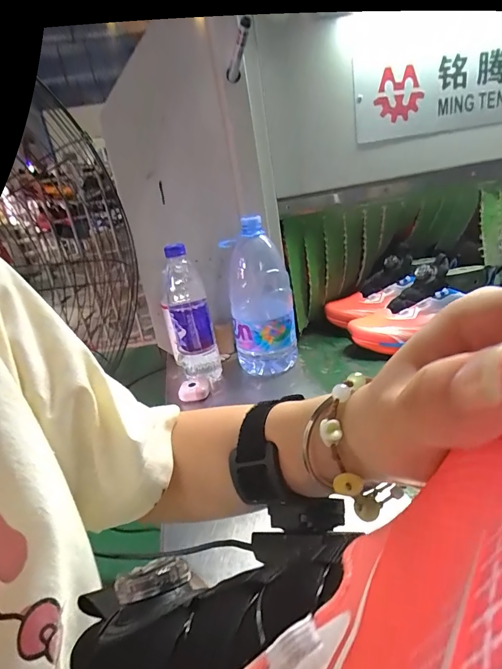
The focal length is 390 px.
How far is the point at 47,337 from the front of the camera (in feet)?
0.743

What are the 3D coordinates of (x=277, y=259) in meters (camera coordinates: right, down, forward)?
(0.041, -0.115, 0.603)

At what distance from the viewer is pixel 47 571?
0.174m

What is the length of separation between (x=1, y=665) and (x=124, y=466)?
98 mm

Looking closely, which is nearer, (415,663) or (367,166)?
(415,663)

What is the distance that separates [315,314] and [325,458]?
648 millimetres

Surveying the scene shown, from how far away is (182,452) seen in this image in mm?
258

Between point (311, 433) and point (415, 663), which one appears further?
point (311, 433)

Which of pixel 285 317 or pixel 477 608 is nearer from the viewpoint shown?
pixel 477 608

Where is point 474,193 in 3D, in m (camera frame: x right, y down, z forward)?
(0.422, -0.268, 0.740)

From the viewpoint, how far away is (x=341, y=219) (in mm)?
727

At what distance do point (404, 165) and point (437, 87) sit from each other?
0.146 m

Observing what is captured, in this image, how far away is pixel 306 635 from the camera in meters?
0.095

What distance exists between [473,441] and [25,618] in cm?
19.4

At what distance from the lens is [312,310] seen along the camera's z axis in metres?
0.809

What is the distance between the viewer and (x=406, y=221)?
30.40 inches

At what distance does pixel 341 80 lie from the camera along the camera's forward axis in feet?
2.012

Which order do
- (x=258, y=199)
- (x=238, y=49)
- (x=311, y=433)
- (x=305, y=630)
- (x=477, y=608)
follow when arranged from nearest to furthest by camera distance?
1. (x=477, y=608)
2. (x=305, y=630)
3. (x=311, y=433)
4. (x=238, y=49)
5. (x=258, y=199)

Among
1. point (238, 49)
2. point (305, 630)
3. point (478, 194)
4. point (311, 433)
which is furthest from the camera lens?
point (478, 194)

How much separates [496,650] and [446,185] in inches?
32.65

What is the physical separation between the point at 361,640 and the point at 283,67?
2.421 feet

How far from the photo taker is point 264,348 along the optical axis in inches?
24.24

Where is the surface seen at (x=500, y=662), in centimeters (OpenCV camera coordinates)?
(4.1, 5.4, 6.5)
